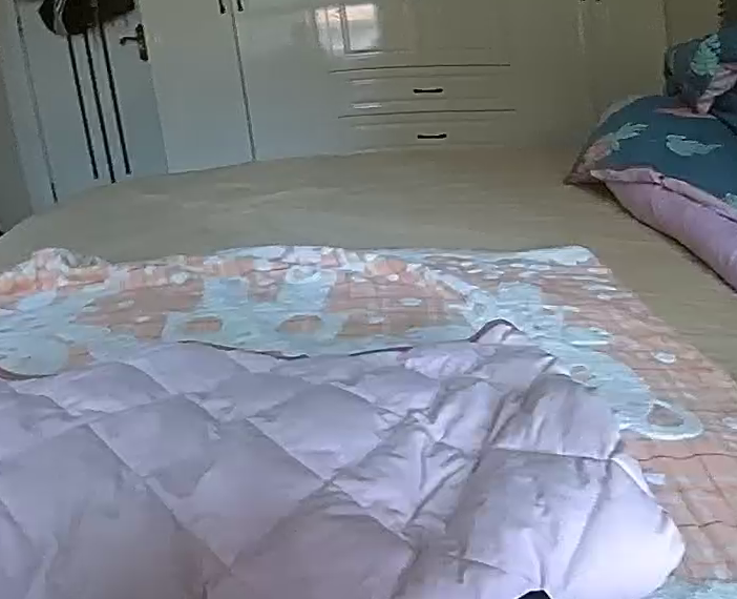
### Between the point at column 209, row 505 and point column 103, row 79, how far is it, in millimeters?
3324 mm

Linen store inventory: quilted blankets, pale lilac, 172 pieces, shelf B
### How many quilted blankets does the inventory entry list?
172 pieces

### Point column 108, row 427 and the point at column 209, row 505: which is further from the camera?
point column 108, row 427

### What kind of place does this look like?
It looks like a bedroom, seen from over a bed with bedding on it.

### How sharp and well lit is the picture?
The picture is a bit soft and grainy, with fairly dim, natural-looking light.

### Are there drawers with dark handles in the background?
Yes, there are.

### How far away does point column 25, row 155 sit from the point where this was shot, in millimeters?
3251 mm

